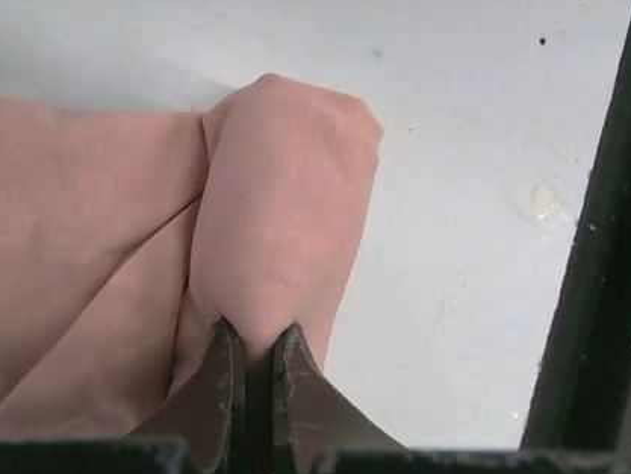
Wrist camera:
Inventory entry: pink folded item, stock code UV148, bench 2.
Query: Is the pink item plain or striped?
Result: Plain
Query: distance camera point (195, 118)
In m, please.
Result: 0.152 m
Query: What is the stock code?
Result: The stock code is UV148.
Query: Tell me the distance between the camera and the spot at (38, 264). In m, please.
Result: 0.139 m
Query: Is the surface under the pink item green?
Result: White
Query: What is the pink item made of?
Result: It seems to be made of fabric.
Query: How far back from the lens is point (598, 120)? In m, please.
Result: 0.209 m
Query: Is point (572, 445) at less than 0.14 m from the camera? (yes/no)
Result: No
